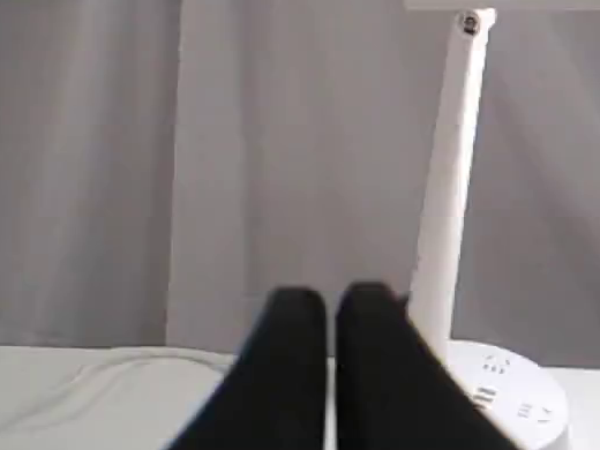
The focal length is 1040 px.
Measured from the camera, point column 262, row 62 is 155 cm away.
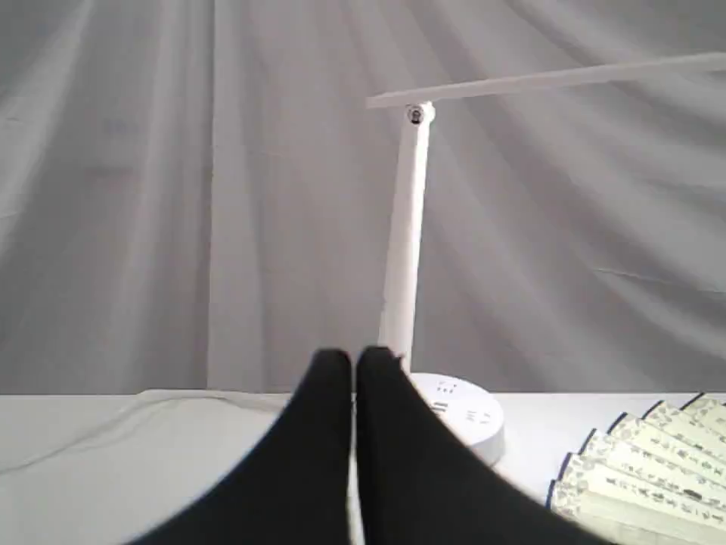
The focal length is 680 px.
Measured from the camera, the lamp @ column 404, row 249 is 61 cm away.
